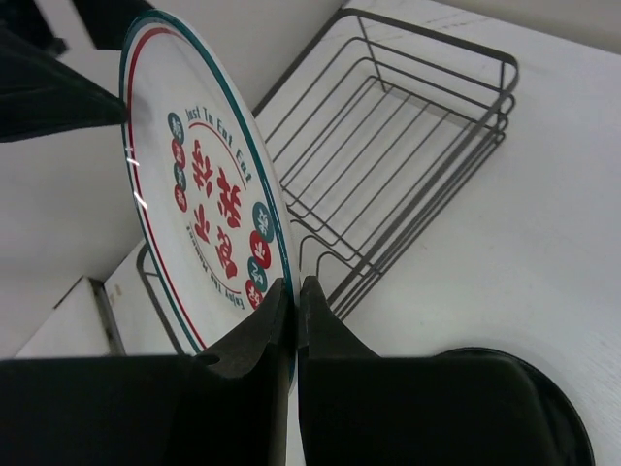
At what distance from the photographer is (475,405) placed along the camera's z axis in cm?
3.1

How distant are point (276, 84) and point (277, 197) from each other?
0.573m

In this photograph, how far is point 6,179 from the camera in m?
0.556

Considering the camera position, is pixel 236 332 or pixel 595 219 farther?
pixel 595 219

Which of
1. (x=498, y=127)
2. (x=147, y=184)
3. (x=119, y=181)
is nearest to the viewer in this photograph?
(x=147, y=184)

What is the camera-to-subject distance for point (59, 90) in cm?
20.2

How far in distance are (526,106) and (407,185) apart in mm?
150

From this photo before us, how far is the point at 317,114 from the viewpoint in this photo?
1.860ft

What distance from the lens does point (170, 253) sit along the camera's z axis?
241mm

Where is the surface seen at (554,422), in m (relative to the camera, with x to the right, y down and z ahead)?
(0.186, 0.143, 0.290)

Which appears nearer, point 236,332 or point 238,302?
point 236,332

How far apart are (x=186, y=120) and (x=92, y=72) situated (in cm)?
46.2

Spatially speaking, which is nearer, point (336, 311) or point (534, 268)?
point (534, 268)

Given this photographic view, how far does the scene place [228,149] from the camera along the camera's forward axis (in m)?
0.160

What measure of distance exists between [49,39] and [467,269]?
0.397 m

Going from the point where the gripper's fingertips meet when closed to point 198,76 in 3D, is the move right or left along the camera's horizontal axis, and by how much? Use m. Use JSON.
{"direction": "left", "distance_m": 0.042}

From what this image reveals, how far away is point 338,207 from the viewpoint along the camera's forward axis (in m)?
0.486

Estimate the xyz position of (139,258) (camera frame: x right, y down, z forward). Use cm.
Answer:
(-21.9, 2.9, 48.2)

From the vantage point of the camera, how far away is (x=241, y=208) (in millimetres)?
171

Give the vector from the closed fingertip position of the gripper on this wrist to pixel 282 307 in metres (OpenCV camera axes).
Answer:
(-0.003, 0.001, -0.040)

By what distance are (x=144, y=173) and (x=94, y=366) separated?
0.222m

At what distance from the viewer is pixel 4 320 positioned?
694 mm

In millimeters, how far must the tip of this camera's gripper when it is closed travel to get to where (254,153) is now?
53

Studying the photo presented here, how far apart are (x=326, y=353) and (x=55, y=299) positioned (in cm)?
82.0

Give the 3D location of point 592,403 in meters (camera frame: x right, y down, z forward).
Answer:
(0.217, 0.130, 0.294)

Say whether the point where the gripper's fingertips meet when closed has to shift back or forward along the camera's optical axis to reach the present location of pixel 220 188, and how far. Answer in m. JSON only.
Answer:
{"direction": "forward", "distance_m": 0.032}

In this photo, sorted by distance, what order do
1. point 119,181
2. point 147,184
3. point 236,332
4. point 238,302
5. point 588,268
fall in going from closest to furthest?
point 236,332 → point 238,302 → point 147,184 → point 588,268 → point 119,181
